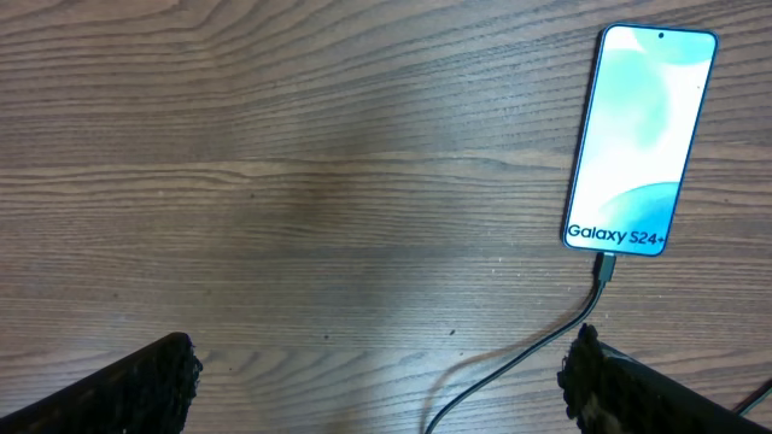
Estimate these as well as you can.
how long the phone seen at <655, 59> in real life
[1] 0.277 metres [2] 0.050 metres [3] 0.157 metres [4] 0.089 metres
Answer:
[3]
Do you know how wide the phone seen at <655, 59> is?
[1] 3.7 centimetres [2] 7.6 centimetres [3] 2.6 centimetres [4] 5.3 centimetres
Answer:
[2]
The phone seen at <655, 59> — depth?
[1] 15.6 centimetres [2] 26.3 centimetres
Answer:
[2]
